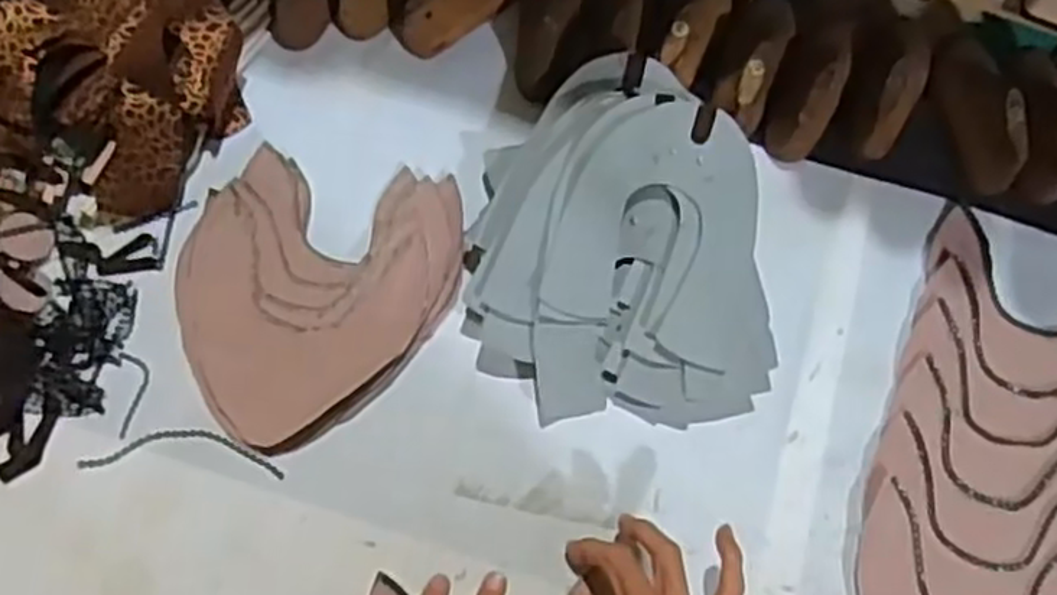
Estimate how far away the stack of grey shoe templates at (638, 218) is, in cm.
66.4
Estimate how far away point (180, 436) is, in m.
0.64
